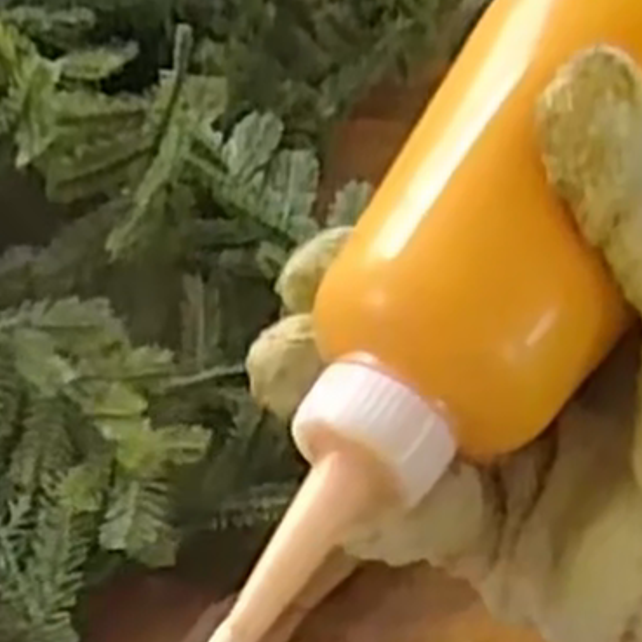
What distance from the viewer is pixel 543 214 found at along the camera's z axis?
266 mm

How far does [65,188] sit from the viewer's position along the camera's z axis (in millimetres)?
391

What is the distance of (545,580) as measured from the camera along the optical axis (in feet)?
0.920

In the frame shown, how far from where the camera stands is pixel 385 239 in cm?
27.1

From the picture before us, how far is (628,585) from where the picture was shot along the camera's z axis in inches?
10.32

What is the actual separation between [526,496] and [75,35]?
9.44 inches

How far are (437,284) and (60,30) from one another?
0.227 meters

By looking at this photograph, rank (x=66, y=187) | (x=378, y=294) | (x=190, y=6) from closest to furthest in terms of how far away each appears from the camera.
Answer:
1. (x=378, y=294)
2. (x=66, y=187)
3. (x=190, y=6)

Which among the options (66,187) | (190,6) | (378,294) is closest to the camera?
(378,294)

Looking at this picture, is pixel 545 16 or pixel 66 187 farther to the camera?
pixel 66 187

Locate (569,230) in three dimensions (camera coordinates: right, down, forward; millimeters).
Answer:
(48, -18, 265)

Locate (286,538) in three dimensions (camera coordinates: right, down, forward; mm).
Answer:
(-7, 41, 255)

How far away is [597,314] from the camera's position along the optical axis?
10.52 inches

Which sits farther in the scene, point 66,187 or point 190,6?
point 190,6

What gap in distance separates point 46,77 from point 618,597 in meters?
0.224

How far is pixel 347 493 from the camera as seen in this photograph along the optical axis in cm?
25.9

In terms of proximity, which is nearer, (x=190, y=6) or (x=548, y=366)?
(x=548, y=366)

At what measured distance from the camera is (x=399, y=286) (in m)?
0.267

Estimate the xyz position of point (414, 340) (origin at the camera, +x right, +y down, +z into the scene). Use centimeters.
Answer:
(1.8, 0.4, 26.7)

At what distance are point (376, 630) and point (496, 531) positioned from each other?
8.7 cm

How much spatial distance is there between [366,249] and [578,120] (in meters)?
0.049

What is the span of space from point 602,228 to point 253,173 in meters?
0.185

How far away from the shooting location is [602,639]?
0.269 metres
